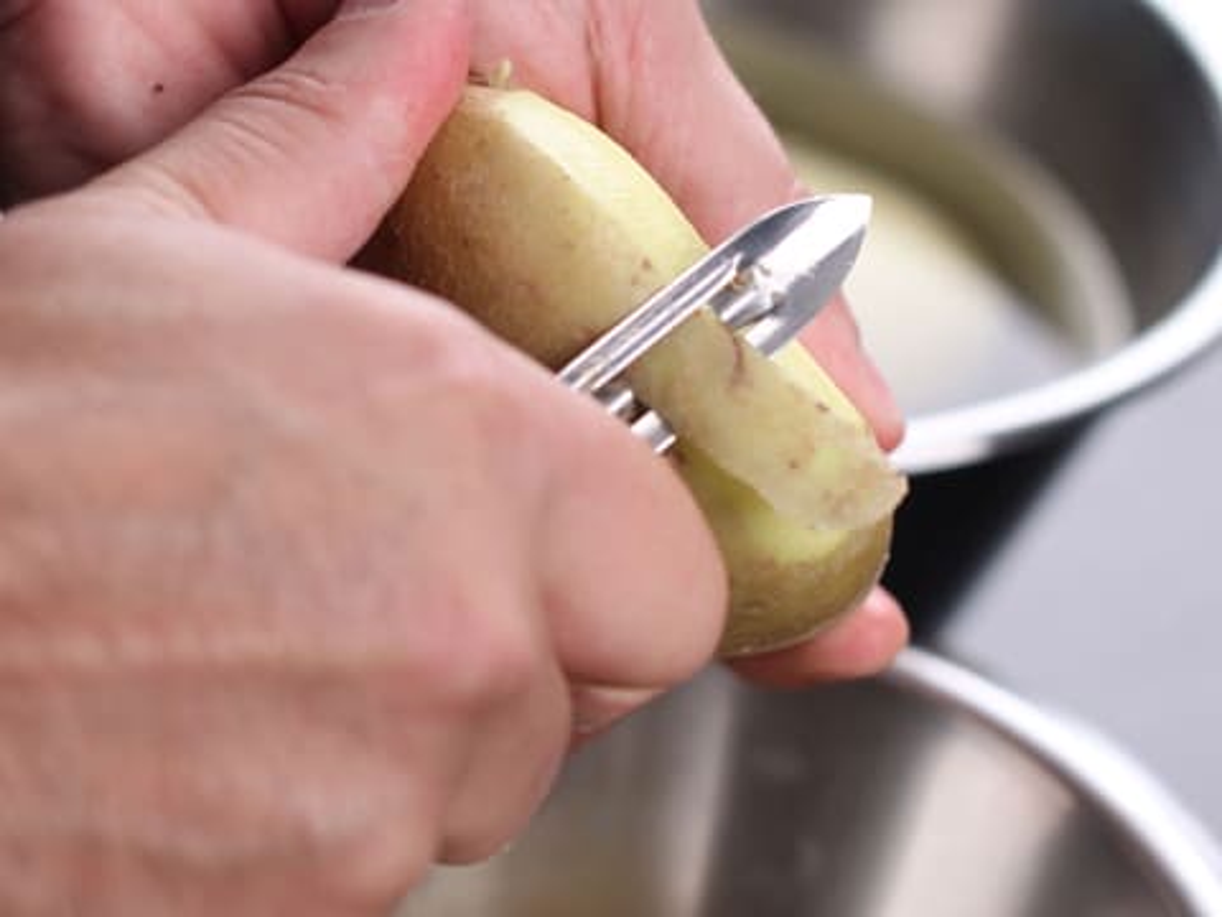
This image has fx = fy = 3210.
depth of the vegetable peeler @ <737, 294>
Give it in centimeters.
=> The camera is 42.8 centimeters from the vegetable peeler @ <737, 294>.
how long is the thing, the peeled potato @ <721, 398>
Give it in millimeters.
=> I'd put the peeled potato @ <721, 398> at 86 millimeters.
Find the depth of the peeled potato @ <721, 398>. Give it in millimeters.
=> It's about 423 millimeters away.
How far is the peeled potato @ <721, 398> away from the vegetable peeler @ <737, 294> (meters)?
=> Approximately 0.015 meters.
